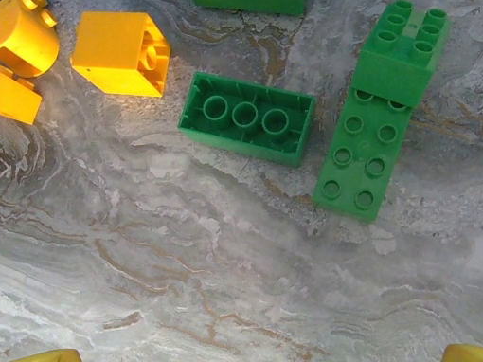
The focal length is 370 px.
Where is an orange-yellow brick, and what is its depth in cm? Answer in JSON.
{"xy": [121, 54], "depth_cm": 18.9}
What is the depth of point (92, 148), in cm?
22.2
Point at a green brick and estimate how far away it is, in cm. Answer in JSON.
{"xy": [402, 52], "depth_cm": 15.7}
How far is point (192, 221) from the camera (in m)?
0.21
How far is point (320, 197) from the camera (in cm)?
17.7
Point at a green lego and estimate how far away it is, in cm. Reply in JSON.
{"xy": [260, 121], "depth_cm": 19.1}
